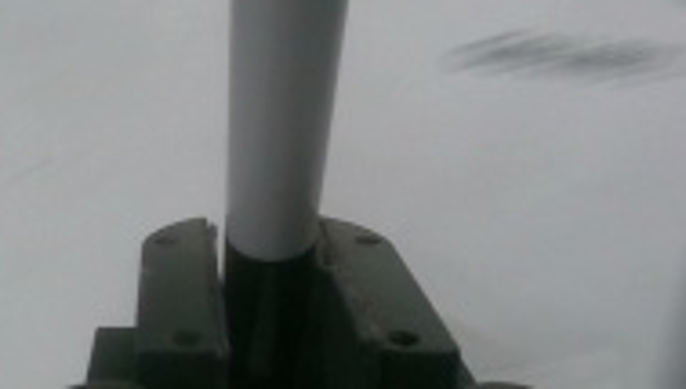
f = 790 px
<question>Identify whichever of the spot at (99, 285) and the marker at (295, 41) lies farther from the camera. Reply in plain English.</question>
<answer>The more distant is the spot at (99, 285).</answer>
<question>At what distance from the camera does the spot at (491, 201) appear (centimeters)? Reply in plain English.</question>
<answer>12.8cm from the camera.</answer>
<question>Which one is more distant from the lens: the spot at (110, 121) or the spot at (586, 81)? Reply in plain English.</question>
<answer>The spot at (110, 121), by depth.</answer>
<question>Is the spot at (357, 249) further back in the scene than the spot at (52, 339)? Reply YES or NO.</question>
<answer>NO</answer>
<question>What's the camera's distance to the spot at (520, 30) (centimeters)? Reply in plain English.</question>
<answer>It's 14.2cm away.</answer>
